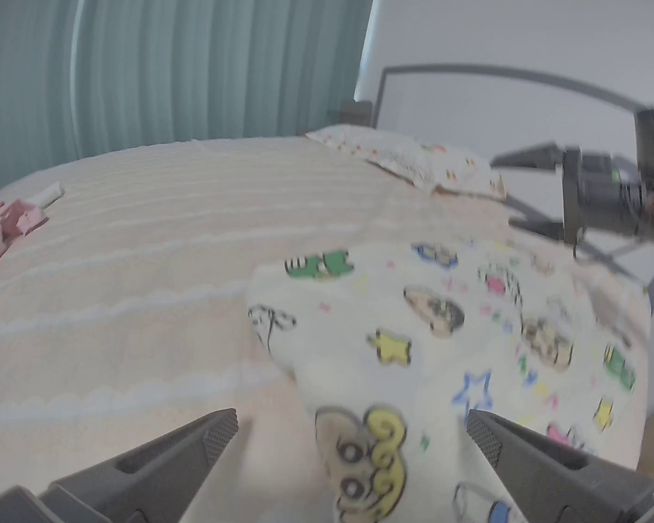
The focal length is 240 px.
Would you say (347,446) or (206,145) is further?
(206,145)

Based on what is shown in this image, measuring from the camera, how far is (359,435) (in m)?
0.08

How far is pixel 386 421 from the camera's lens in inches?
3.11

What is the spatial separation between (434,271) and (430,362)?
9.8cm

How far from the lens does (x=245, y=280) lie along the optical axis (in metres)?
0.19

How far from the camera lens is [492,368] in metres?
0.10

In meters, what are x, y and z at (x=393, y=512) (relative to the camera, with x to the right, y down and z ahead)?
(0.022, 0.088, 0.056)

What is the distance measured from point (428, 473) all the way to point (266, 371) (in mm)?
93

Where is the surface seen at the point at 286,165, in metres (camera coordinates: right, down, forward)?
(-0.098, -0.227, 0.564)

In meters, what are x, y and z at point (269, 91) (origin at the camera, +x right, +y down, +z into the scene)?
(-0.349, -0.997, 1.273)

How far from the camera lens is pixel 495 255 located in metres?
0.22

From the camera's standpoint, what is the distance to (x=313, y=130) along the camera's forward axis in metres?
1.58

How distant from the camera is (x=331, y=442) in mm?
76

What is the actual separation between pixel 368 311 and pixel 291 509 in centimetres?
10.3

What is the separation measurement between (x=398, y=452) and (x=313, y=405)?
0.127 ft

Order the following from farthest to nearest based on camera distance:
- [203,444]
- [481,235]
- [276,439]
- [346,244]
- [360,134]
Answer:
[360,134], [481,235], [346,244], [276,439], [203,444]

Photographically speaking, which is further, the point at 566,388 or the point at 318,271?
the point at 318,271

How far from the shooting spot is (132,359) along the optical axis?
0.11m

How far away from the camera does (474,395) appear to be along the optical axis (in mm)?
90

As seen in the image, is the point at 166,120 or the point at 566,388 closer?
the point at 566,388

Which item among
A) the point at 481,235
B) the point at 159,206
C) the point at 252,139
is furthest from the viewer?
the point at 252,139

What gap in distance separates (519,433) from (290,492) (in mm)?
90

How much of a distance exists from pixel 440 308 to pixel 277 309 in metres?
0.10
